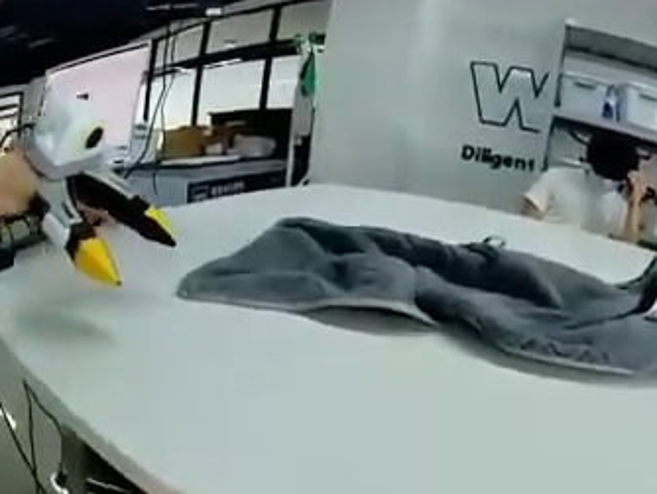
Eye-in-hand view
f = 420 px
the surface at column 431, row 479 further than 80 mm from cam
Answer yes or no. yes
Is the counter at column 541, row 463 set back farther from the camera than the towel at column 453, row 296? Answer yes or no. no
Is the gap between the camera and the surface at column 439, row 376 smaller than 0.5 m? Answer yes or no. yes
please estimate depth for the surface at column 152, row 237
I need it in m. 0.424 m
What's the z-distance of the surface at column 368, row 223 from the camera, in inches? 33.4 in
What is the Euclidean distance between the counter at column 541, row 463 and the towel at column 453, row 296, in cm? 19.1 cm
